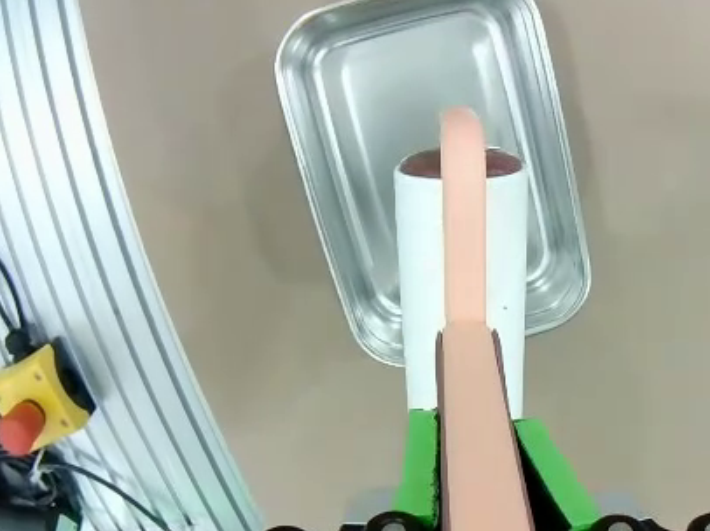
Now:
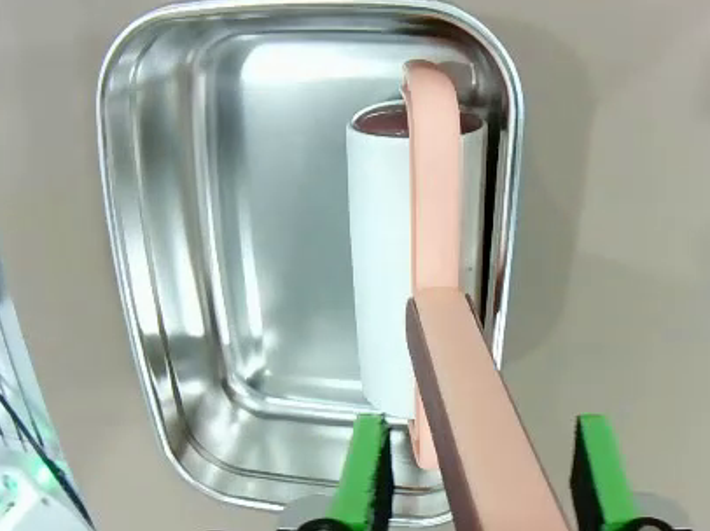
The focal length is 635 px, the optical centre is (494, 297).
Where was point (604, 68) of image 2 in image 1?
[564, 2]
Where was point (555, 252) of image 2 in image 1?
[574, 125]
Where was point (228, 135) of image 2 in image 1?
[340, 112]
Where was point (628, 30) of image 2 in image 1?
out of view
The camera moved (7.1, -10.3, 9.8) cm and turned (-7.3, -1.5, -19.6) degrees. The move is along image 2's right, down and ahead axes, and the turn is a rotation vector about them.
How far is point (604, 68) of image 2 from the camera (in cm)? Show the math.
Match in image 1: (564, 2)
Lens distortion: too large to triangulate
Depth by eye ≈ 21.1 cm
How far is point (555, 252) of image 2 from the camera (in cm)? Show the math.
Match in image 1: (574, 125)
Lens distortion: small
With the camera's turn undone = (574, 125) rotated by (7.3, 1.5, 19.6) degrees = (664, 77)
Disparity in y = 77 - 252 = -175 px
Pixels from centre = 77 - 297 = -220 px
Depth = (focal length * move down - pixels from centre * move ahead) / disparity = (635 * (-10.3) - (-220) * 9.8) / (-175) = (-6540.5 - (-2156)) / (-175) = -4384.5 / (-175) = 25.1 cm
